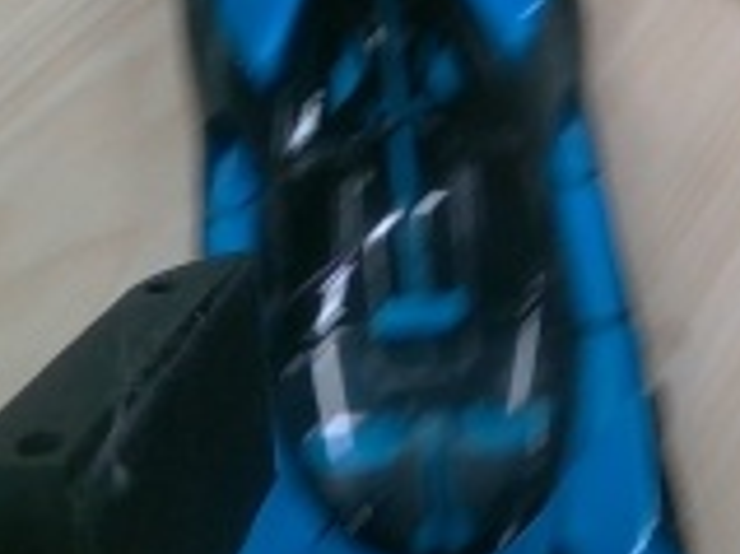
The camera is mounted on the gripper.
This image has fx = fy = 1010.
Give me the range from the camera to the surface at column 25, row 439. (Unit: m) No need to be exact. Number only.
0.07
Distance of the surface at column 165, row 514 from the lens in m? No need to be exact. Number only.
0.07
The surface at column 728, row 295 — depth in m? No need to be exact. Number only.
0.17
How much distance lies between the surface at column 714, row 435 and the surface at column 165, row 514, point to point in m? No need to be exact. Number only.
0.11
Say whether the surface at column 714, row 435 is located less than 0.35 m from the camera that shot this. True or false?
true
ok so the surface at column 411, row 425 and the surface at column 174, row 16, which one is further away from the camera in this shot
surface at column 174, row 16
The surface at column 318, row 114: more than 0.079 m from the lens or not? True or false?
true
